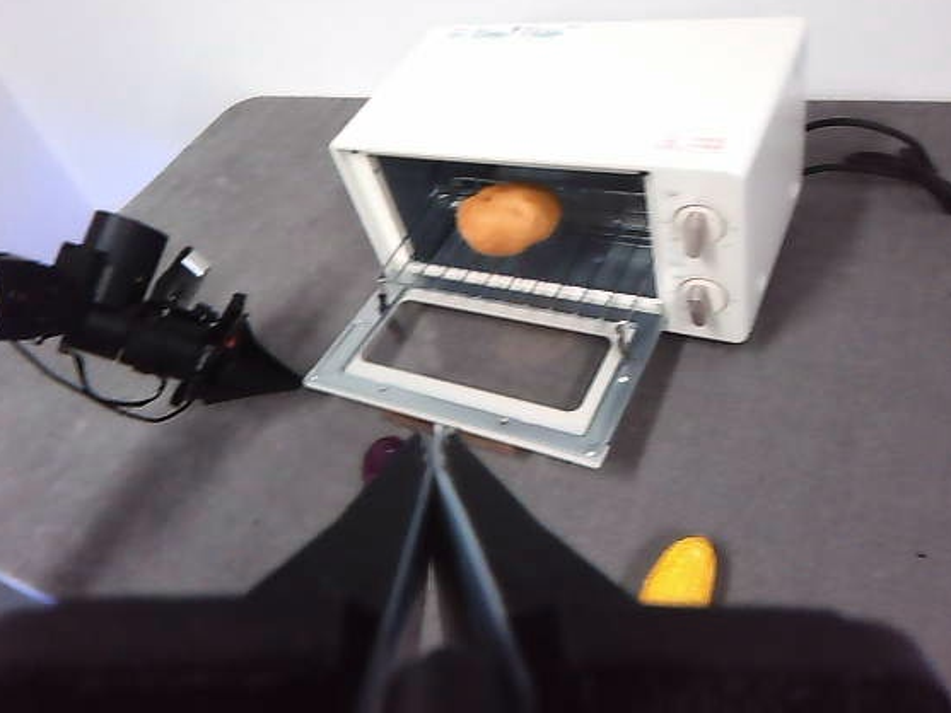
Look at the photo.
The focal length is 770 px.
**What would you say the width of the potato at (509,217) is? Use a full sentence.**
The potato at (509,217) measures 6.3 centimetres across.

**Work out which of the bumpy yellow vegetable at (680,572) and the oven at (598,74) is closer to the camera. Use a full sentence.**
Of the oven at (598,74) and the bumpy yellow vegetable at (680,572), the one nearer the lens is the bumpy yellow vegetable.

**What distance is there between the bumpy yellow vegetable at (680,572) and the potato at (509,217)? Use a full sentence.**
The distance of the bumpy yellow vegetable at (680,572) from the potato at (509,217) is about 31.0 centimetres.

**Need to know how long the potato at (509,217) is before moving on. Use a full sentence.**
In the real world, the longest dimension of the potato at (509,217) is about 9.2 centimetres.

